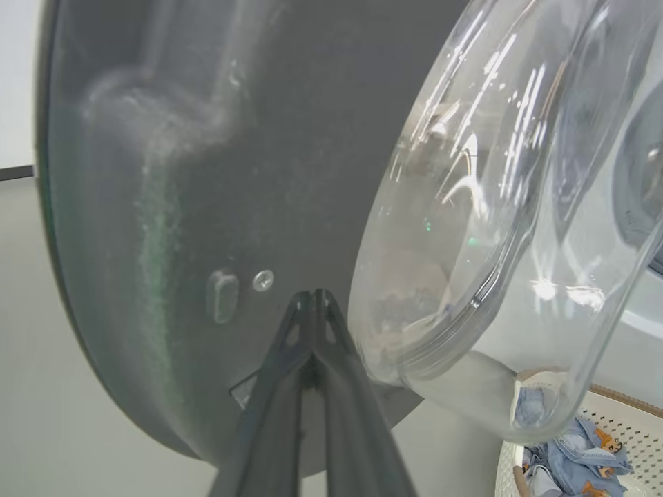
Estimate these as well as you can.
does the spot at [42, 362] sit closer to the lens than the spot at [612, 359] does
no
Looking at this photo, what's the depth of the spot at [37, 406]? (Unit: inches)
The spot at [37, 406] sits about 21.8 inches away.
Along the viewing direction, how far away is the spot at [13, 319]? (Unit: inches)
The depth is 26.7 inches.
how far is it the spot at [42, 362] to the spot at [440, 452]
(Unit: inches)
Approximately 28.2 inches.
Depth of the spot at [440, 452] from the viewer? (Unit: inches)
Its depth is about 20.6 inches.
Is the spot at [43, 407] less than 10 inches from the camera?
no
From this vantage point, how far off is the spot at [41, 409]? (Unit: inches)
The spot at [41, 409] sits about 21.7 inches away.
